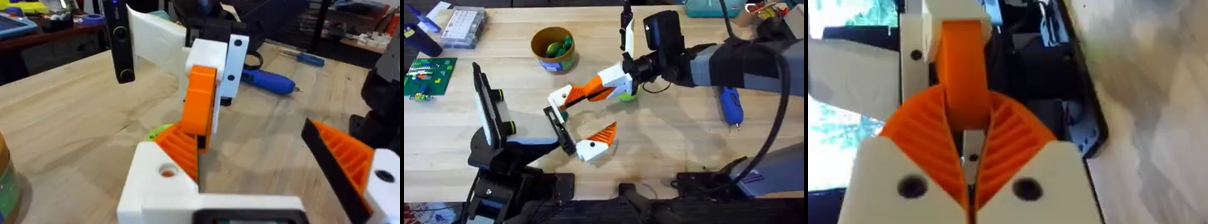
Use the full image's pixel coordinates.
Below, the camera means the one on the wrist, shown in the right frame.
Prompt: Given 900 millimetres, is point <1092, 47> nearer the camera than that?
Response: Yes.

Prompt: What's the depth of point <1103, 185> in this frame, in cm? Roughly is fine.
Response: 43 centimetres.

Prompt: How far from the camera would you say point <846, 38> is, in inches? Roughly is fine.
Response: 13 inches.

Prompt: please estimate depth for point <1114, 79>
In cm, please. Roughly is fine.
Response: 38 centimetres.

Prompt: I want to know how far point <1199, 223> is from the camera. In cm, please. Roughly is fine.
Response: 29 centimetres.

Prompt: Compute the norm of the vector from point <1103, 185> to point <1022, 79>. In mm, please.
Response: 140 millimetres.

